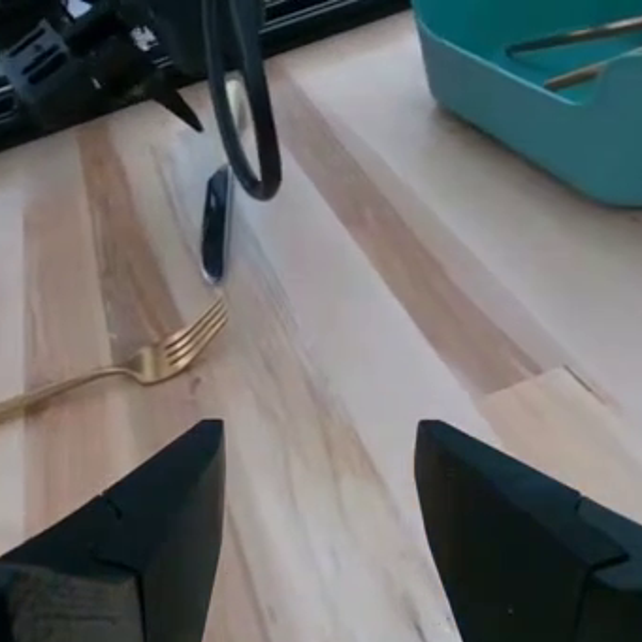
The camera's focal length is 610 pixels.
If you cut the photo in half but wanted to keep the slim gold stem located at (4, 411), which half would you throw away, right or left? Right
If the gold fork located at (164, 358) is towed to the right on screen, is it being pulled toward the slim gold stem located at (4, 411)? No
